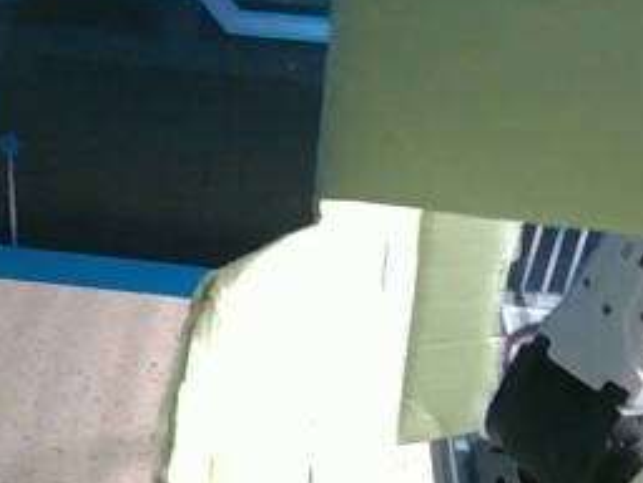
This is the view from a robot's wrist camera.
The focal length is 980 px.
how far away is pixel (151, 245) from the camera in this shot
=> 862 mm
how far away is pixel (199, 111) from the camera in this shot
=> 804 mm
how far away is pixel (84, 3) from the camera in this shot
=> 765 mm
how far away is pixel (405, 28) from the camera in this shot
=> 119 mm
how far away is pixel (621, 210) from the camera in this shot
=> 115 mm
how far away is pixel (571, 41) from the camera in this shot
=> 115 mm
